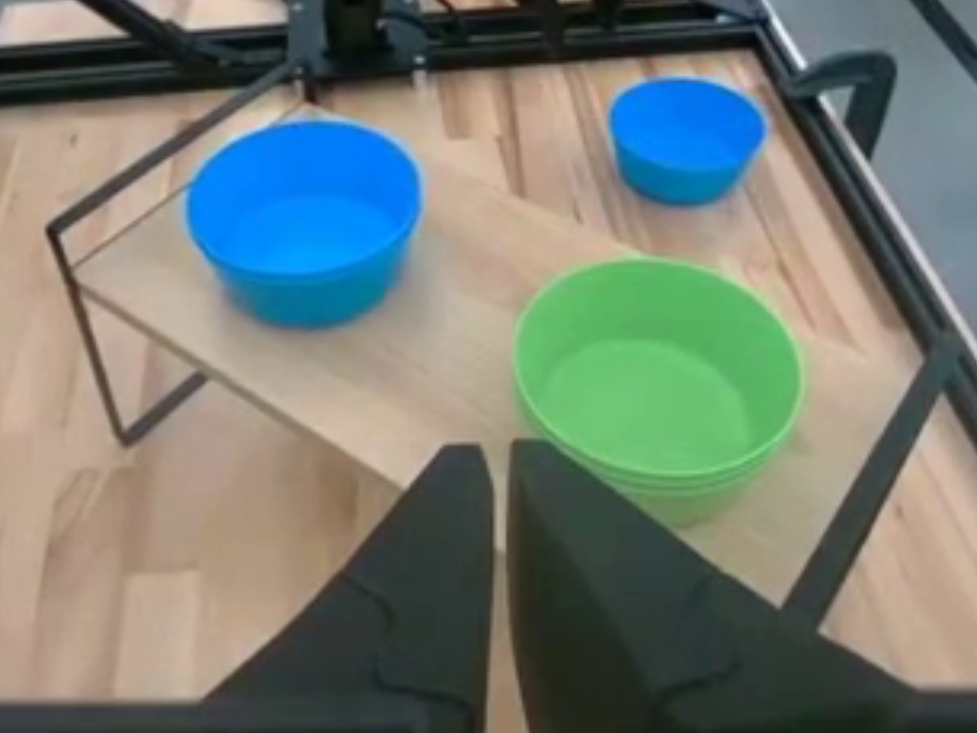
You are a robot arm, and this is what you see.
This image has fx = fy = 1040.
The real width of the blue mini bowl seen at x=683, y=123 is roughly 11cm.
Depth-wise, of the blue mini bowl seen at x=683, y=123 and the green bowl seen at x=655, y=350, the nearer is the green bowl.
